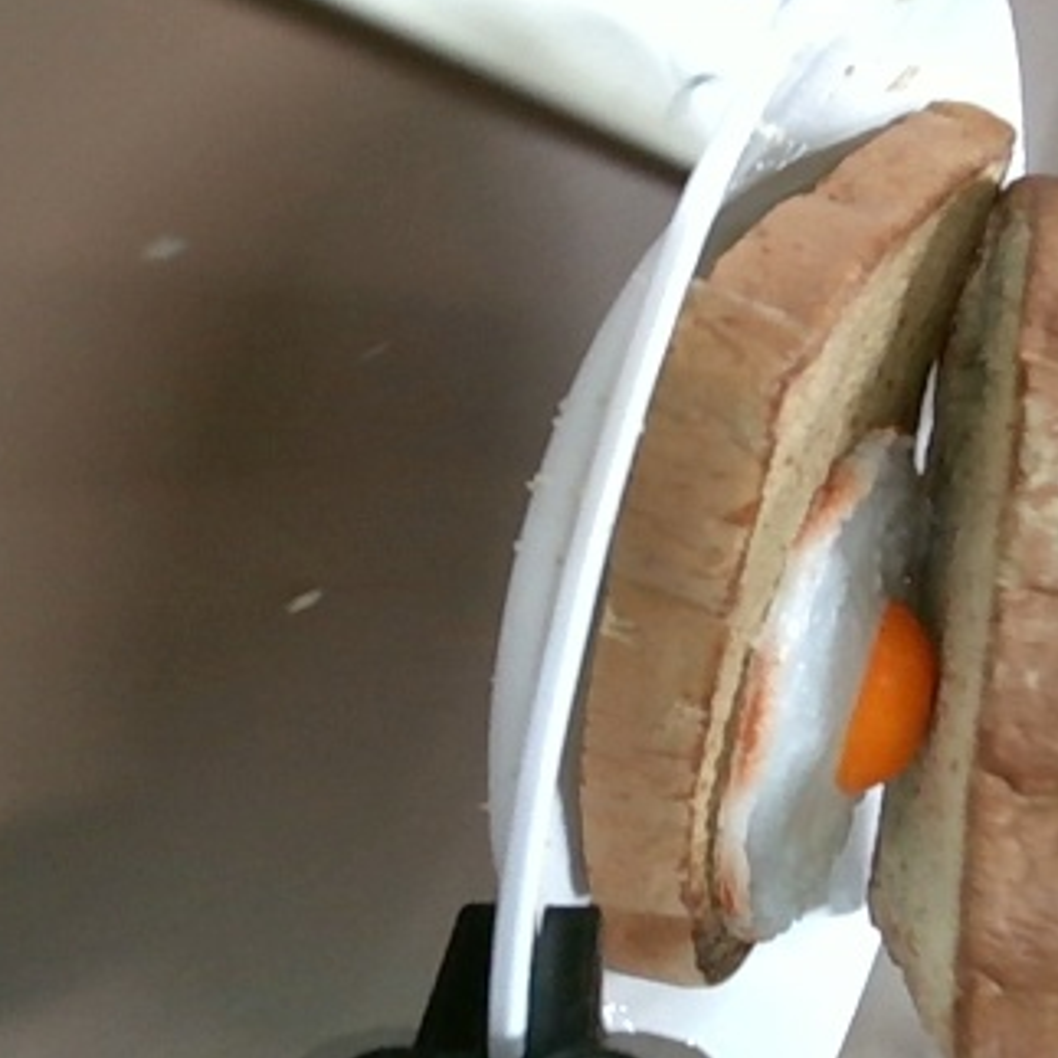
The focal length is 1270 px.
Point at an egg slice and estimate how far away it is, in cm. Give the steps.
Position in the image: (836, 696)
Edges: (778, 931), (901, 435)
Size in the image = √((901 - 778)² + (931 - 435)²) = 511 px
Actual size ≈ 7.5 cm
Distance from the camera = focal length × actual size / size in the image = 1270 × 7.5 / 511 = 18.6 cm
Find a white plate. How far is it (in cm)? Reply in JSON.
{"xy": [925, 27], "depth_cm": 18.6}
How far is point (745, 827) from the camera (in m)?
0.17
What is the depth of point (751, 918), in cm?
18.1
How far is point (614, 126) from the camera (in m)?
0.26
